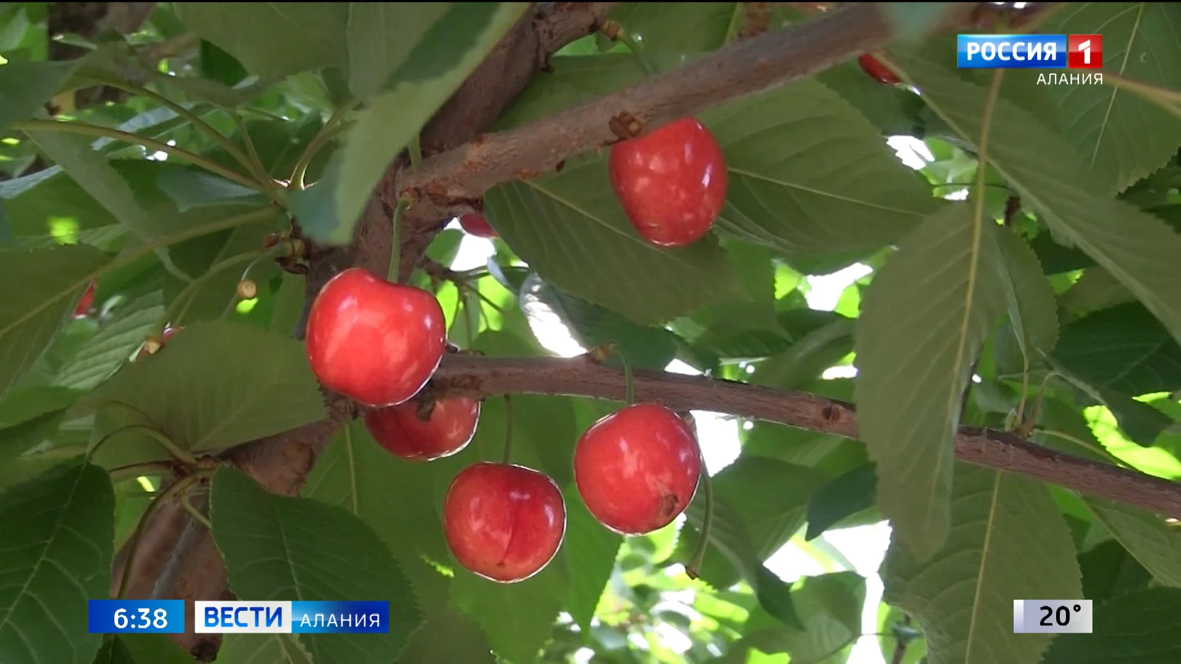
5 cm wide hole, the red cherry at (374, 338) pass or not Yes.
Of the two, the cherry stem at (704, 524) and the red cherry at (374, 338), which one is farther back? The cherry stem.
